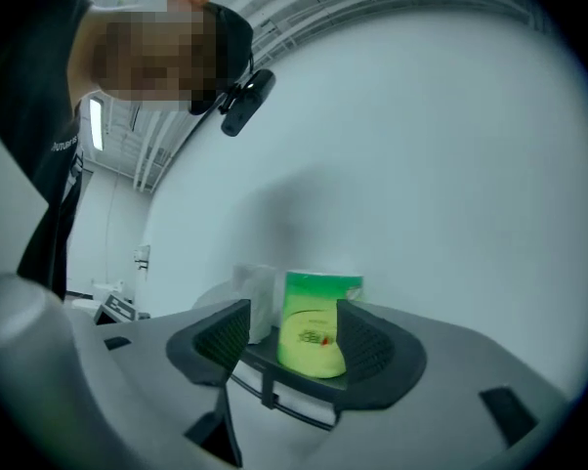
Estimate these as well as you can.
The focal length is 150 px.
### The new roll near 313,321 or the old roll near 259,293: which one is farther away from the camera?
the old roll

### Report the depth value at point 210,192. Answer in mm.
approximately 502 mm

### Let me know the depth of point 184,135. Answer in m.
approximately 1.227 m

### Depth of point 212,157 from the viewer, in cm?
approximately 60.9 cm

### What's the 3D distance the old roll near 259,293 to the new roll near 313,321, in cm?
approximately 8.3 cm

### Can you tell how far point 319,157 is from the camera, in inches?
approximately 10.4 in

